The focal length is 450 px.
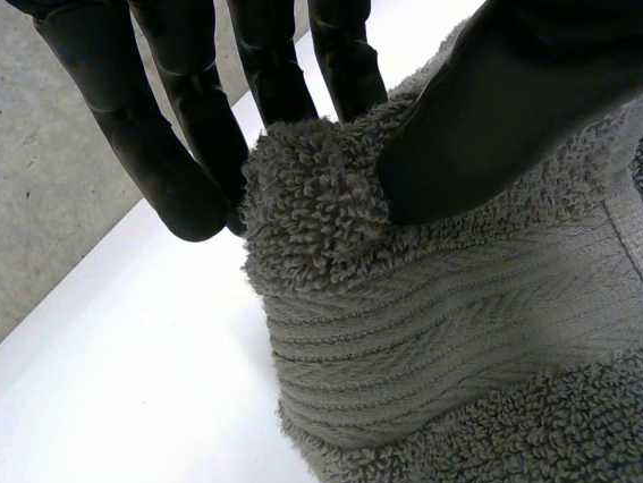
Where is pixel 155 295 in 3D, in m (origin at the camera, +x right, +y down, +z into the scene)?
(-0.134, 0.043, 0.359)

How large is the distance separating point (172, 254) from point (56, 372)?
0.451 feet

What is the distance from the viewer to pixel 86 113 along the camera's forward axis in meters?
0.56

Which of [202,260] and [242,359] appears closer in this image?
[242,359]

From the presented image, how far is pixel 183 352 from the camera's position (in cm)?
27.8

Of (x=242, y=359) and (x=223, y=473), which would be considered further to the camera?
(x=242, y=359)

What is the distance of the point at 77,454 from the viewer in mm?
272

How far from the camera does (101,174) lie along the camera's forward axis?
58.0cm

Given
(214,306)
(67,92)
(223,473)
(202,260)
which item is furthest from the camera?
(67,92)

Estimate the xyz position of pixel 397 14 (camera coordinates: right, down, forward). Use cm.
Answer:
(8.7, -26.1, 50.5)

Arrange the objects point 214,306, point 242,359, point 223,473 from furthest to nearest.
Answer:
point 214,306 > point 242,359 > point 223,473

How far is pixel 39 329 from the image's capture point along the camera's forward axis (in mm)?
486

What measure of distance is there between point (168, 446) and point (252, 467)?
65 mm

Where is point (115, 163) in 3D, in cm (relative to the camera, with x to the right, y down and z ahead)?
(-27.3, -10.3, 58.7)

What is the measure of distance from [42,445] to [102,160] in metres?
0.38

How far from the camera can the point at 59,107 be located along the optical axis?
1.770 feet

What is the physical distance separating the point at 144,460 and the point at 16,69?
0.49 meters

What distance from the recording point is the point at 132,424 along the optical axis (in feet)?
0.85

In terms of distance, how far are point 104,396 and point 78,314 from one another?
171mm

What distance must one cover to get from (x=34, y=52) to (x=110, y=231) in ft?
0.75

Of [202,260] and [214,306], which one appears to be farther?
[202,260]

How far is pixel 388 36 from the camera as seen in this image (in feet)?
1.55

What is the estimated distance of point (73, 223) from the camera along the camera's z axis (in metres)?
0.57
